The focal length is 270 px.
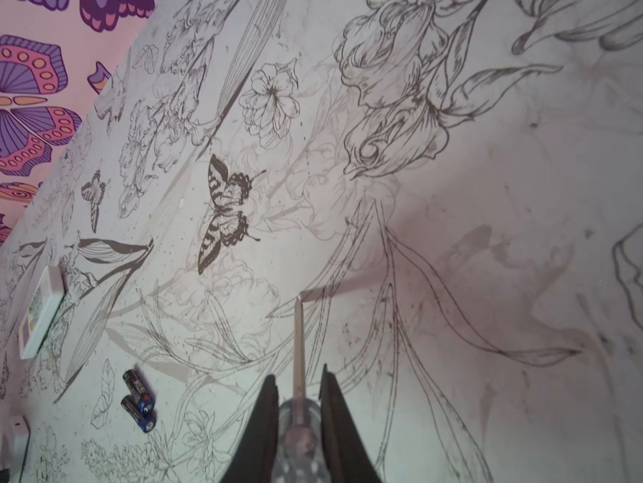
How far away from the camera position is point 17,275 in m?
0.484

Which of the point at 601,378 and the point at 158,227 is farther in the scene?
the point at 158,227

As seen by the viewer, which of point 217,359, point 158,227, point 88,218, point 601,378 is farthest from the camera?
point 88,218

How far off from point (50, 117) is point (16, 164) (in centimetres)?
14.5

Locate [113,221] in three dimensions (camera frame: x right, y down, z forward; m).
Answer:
(-0.243, -0.021, 0.296)

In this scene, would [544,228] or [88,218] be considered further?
[88,218]

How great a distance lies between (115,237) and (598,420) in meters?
0.383

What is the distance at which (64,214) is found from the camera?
38.5 cm

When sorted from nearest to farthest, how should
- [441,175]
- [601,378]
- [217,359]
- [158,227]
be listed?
[601,378]
[441,175]
[217,359]
[158,227]

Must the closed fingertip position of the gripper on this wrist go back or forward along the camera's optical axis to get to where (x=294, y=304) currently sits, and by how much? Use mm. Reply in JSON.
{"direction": "forward", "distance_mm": 67}

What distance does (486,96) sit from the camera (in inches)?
4.95

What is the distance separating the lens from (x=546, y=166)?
0.113 m

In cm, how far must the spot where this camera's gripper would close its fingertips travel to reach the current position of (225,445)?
12.2

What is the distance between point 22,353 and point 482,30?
0.603 metres

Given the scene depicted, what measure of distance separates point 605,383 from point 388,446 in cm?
8.2

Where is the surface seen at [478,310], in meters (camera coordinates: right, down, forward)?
(0.063, 0.026, 0.118)

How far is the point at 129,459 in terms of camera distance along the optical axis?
8.86 inches

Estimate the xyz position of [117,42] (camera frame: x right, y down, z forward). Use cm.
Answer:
(-29.3, -26.7, 35.8)

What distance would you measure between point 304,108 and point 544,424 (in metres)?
0.182

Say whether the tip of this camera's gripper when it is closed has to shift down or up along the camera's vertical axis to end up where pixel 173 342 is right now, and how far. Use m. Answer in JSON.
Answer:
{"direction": "down", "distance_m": 0.029}

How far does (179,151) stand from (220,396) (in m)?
0.200

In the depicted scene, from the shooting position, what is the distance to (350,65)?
162 mm

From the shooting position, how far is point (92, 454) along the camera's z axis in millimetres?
257

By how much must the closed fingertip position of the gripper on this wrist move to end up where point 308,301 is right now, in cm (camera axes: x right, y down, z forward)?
(0.1, -1.6, 6.2)

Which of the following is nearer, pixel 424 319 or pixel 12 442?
pixel 424 319

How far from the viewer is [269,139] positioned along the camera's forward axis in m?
0.188

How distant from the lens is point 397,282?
134 millimetres
